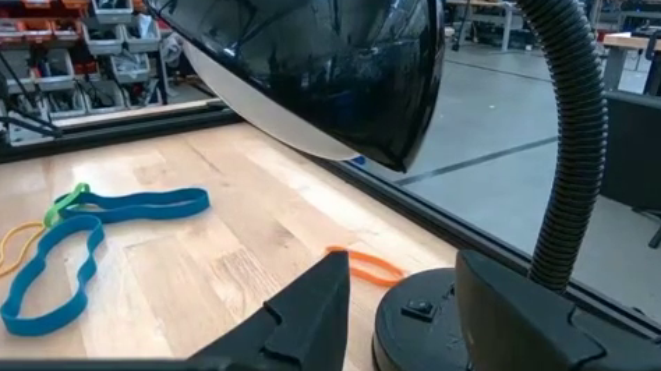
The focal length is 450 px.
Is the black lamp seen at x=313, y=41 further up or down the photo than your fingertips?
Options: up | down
up
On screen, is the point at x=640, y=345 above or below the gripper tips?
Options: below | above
below
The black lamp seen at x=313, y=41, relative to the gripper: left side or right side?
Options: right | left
left
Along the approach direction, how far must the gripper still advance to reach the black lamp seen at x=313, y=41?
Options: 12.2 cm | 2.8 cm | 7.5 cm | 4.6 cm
7.5 cm
